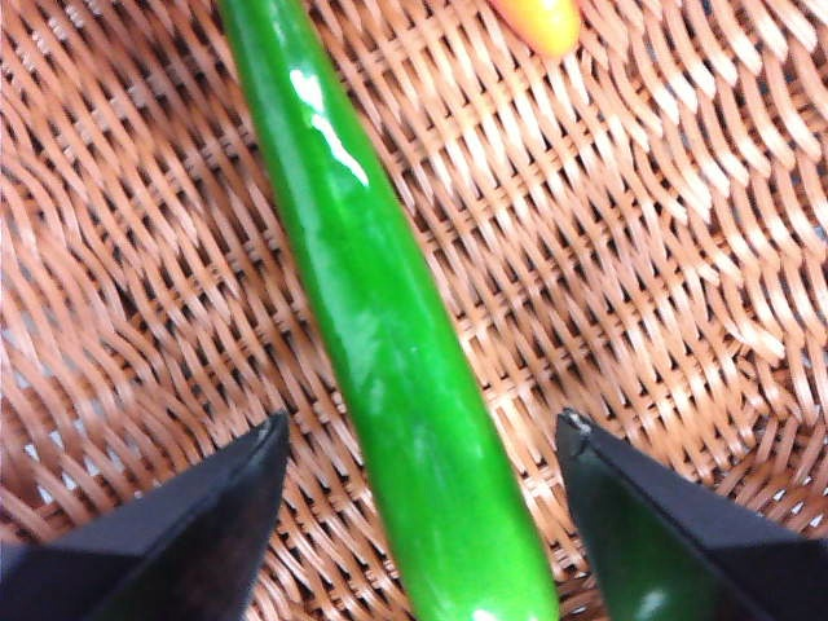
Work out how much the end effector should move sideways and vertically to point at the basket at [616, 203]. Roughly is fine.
Right 51 mm, up 44 mm.
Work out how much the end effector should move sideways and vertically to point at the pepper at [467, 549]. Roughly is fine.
Right 9 mm, down 19 mm.
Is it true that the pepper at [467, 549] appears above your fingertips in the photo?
No.
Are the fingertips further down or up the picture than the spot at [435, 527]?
Up.
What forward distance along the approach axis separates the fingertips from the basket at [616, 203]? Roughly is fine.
42 mm.
